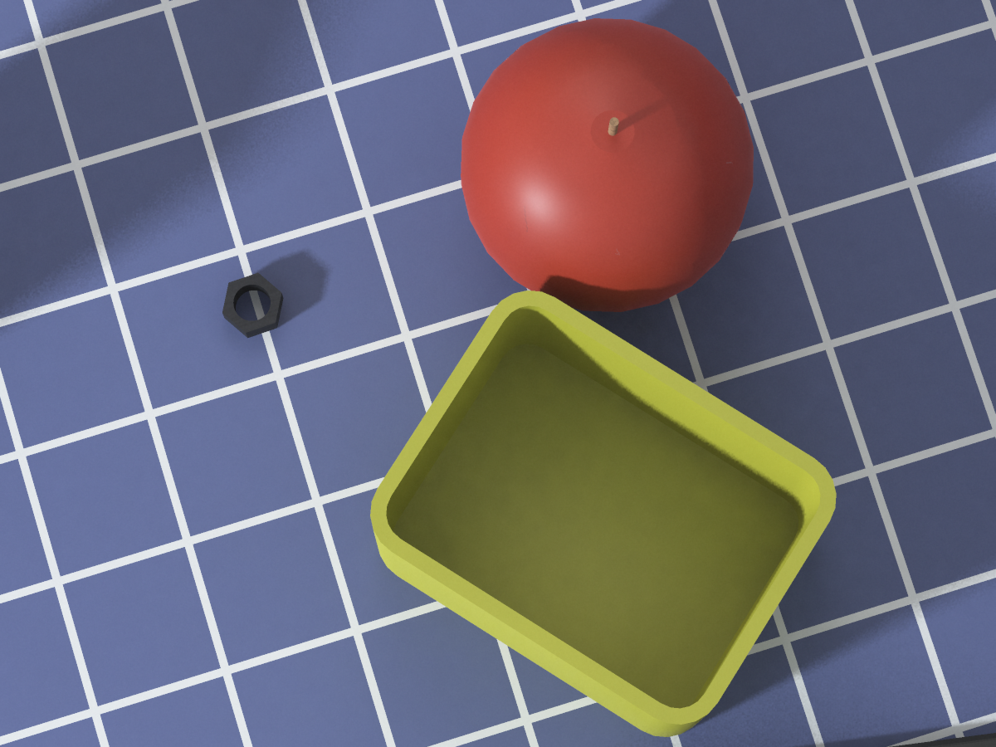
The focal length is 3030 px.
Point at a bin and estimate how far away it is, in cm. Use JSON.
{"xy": [600, 513], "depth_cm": 88.9}
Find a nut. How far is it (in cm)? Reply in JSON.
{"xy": [246, 286], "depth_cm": 89.7}
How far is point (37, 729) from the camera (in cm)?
88.0
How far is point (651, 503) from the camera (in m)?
0.890
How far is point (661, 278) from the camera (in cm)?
84.9
